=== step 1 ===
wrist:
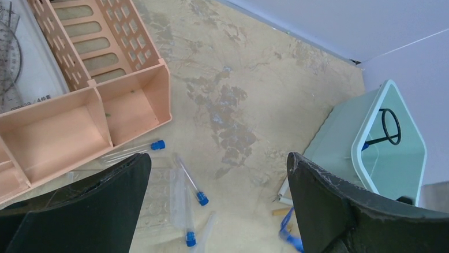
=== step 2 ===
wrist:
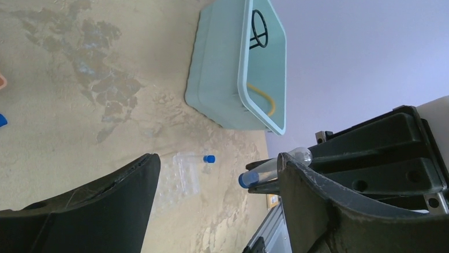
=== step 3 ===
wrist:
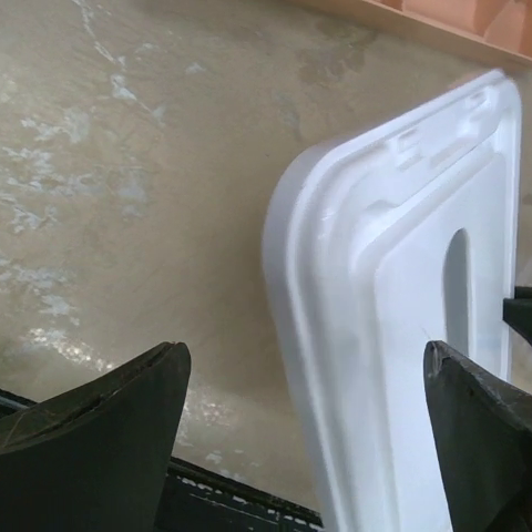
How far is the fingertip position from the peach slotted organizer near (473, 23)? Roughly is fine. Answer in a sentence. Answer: The fingertips are 0.33 m from the peach slotted organizer near (473, 23).
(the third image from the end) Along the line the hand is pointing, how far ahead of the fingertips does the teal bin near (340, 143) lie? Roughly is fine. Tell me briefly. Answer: About 0.19 m along the axis.
